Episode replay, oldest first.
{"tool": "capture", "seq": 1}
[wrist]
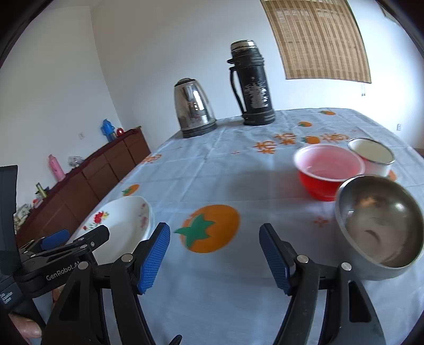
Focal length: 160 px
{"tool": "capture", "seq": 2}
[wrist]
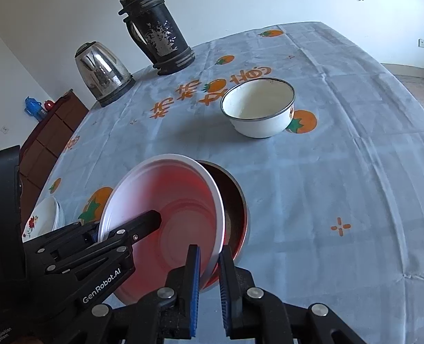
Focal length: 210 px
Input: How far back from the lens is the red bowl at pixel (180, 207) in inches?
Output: ~7.2 inches
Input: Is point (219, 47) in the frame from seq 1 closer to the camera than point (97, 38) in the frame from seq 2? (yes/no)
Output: yes
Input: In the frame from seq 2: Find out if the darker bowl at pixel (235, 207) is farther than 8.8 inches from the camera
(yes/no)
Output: no
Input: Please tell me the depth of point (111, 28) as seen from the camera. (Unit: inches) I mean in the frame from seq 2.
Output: ~59.6 inches
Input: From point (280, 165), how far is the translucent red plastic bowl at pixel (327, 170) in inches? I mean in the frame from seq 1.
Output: ~3.9 inches
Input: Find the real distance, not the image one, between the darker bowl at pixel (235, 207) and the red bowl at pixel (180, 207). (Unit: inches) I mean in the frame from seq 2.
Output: ~1.9 inches
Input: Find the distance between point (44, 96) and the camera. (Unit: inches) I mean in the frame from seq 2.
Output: ~80.5 inches
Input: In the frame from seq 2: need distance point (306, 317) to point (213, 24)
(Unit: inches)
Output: ~76.9 inches
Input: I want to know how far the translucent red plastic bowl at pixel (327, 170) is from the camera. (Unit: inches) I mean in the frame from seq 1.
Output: ~9.1 inches
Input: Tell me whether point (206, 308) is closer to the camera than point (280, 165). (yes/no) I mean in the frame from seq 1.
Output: yes
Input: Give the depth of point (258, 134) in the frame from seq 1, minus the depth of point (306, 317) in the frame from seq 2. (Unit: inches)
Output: 16.3 inches
